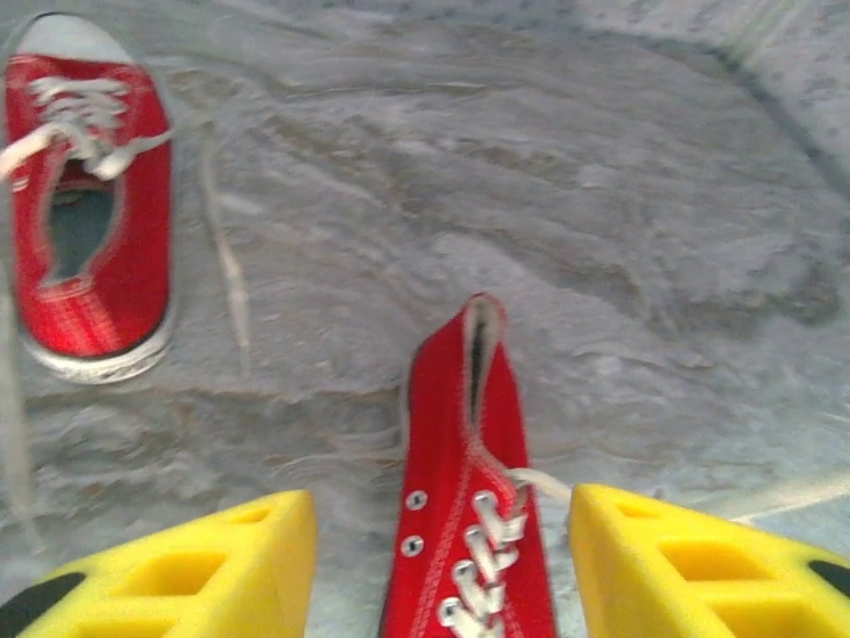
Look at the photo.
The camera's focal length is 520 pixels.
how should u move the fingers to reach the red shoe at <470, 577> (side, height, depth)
Right by 0.5 inches; down by 4.5 inches; forward by 3.0 inches.

